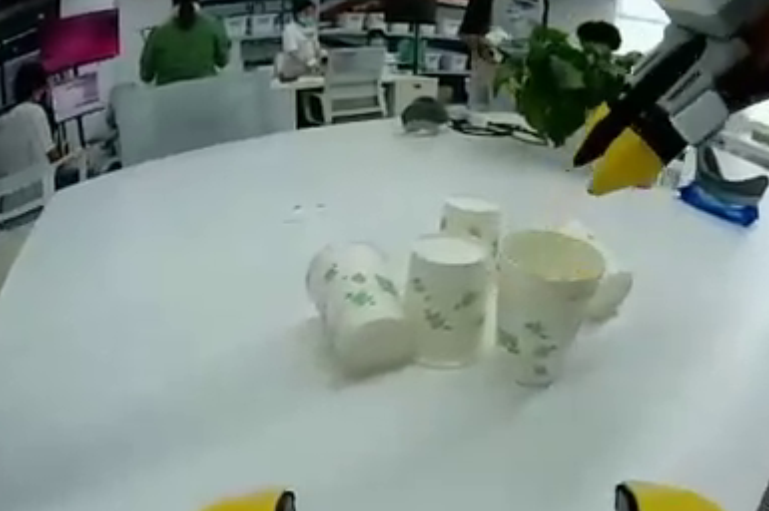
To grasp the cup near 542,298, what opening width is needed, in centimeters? approximately 5.8 centimeters
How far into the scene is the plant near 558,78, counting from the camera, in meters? approximately 0.717 meters
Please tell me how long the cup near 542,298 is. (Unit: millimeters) approximately 114 millimeters
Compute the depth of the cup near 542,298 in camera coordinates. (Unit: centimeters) approximately 25.9 centimeters
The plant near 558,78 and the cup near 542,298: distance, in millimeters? approximately 640 millimeters
